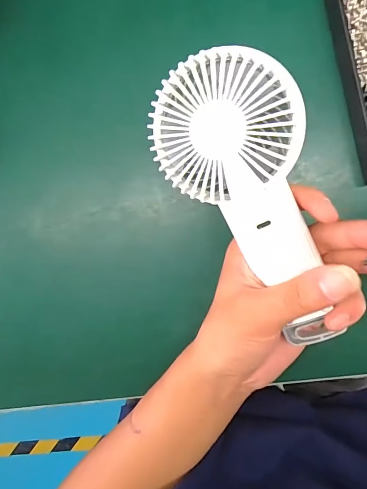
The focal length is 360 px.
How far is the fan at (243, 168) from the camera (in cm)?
19.9
